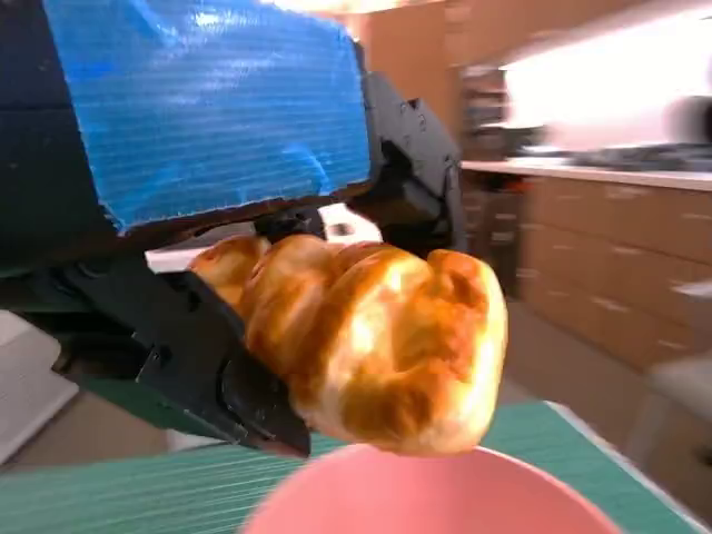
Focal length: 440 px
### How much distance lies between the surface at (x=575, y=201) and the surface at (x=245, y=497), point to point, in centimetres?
251.1 centimetres or so.

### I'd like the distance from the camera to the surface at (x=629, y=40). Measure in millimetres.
Close to 2337 millimetres.

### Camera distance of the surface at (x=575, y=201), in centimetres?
242.1 centimetres or so.

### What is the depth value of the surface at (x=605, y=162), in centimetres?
Somewhere near 244.4 centimetres.

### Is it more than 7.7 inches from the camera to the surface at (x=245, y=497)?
yes

